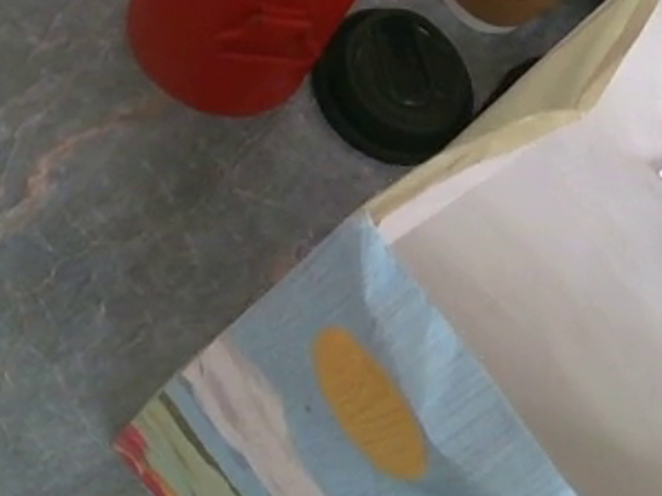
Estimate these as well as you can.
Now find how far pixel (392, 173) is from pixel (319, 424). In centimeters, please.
That's roughly 28.9 cm.

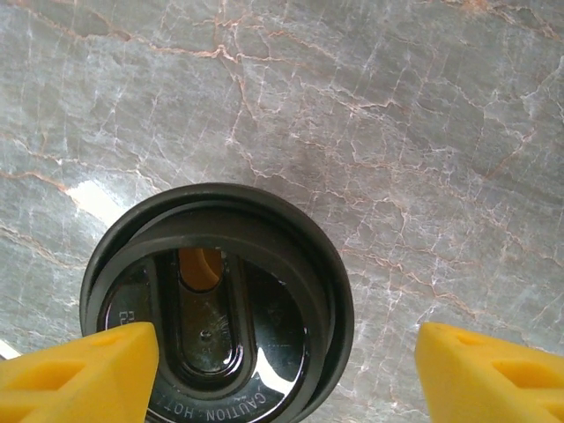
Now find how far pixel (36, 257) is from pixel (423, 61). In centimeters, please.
That's roughly 27.3 cm.

